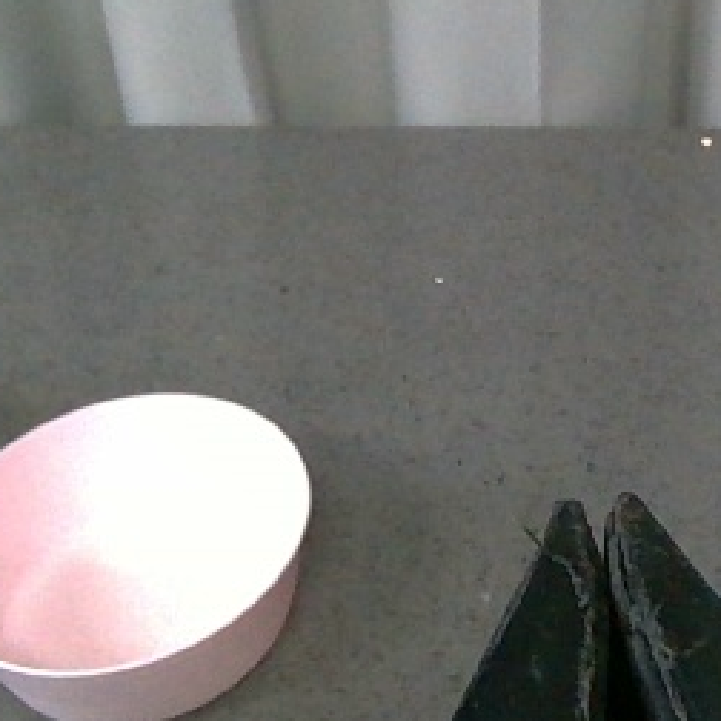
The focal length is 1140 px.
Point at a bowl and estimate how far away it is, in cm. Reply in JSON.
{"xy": [115, 559], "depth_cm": 40.6}
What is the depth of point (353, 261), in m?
0.578
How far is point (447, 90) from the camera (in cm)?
69.5
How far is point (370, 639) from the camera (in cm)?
38.0
